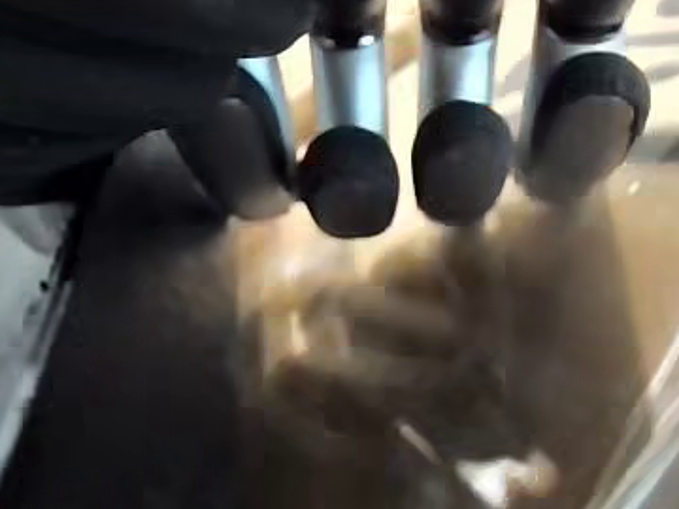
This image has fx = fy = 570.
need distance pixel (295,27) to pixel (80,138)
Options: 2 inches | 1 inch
1 inch
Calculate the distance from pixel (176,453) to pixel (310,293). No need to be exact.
2 inches
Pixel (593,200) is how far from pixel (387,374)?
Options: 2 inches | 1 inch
2 inches
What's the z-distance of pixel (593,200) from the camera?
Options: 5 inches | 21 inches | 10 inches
5 inches
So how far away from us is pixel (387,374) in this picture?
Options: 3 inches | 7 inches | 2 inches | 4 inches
4 inches
